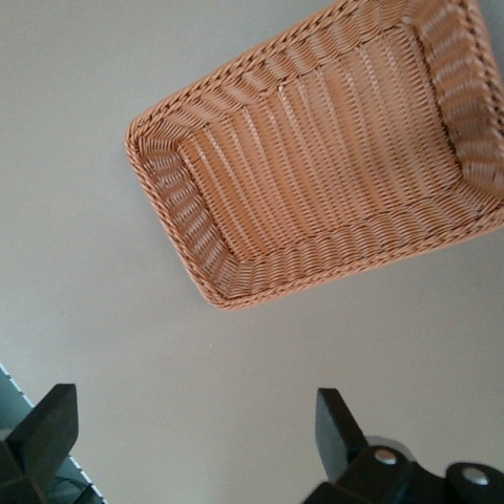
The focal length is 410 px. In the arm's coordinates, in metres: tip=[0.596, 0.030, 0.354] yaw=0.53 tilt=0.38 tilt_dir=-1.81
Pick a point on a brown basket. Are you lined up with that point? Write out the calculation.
Brown basket: pixel (351, 147)
Going straight down, the gripper lands at: (292, 207)
Offset right in the image ≈ 0.060 m
Offset up in the image ≈ 0.069 m
Image right, in the arm's axes = (cos(yaw), sin(yaw)) = (cos(0.53), sin(0.53)) = (0.863, 0.506)
Image up, in the arm's axes = (-sin(yaw), cos(yaw)) = (-0.506, 0.863)
Move = offset right · image right + offset up · image up = 0.060 · (0.863, 0.506) + 0.069 · (-0.506, 0.863) = (0.017, 0.090) m
New position = tip + move = (0.596, 0.030) + (0.017, 0.090) = (0.613, 0.120) m
Length of the move = √(0.017² + 0.090²) = 0.092 m
Lined up (within 0.02 m)? 0.092 ≥ 0.02, so no
